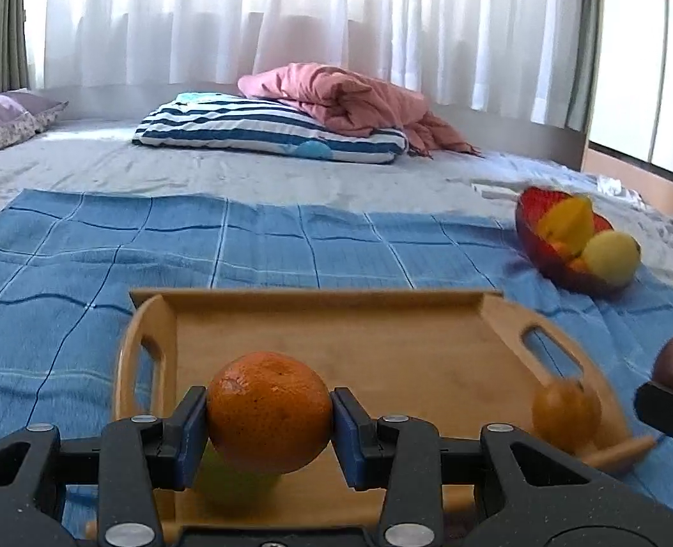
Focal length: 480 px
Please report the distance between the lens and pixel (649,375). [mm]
394
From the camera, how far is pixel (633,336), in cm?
47.1
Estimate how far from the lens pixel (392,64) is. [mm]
1651
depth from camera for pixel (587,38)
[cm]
163.7
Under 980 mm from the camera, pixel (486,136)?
no
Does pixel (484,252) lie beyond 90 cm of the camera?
no
